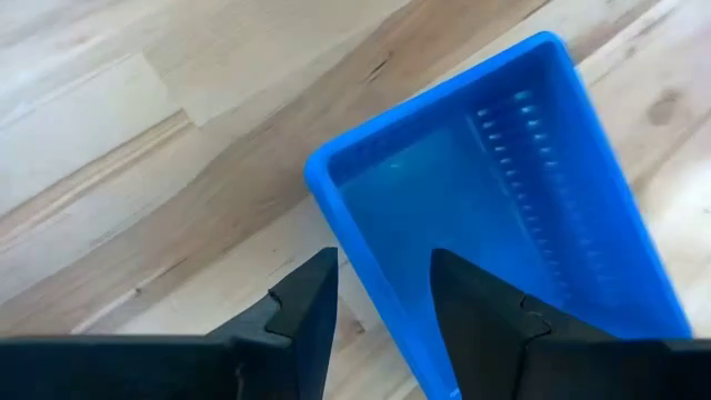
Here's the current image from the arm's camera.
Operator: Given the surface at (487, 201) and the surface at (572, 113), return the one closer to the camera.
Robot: The surface at (572, 113) is closest.
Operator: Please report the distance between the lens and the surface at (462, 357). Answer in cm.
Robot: I'd say 8.3 centimeters.
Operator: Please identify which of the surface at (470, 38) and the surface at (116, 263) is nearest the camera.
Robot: The surface at (116, 263) sits closer.
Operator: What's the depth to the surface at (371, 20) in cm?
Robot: Roughly 19.9 centimeters from the viewpoint.
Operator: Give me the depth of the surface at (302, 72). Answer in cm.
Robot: 18.9 centimeters or so.
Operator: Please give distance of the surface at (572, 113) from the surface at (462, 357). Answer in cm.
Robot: approx 12.0 centimeters
